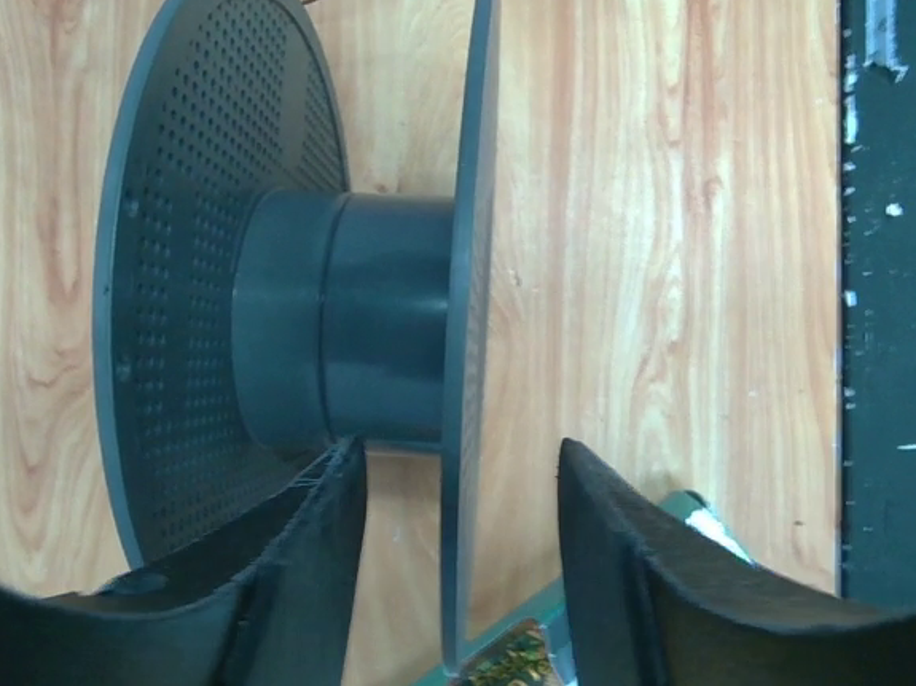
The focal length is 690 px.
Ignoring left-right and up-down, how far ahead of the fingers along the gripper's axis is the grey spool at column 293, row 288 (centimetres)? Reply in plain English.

Measured along the approach axis, the fingertips are short of the grey spool at column 293, row 288 by 4.8 centimetres.

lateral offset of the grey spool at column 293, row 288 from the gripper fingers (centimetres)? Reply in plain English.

The sideways correction needed to align the end effector with the grey spool at column 293, row 288 is 4.3 centimetres to the left.

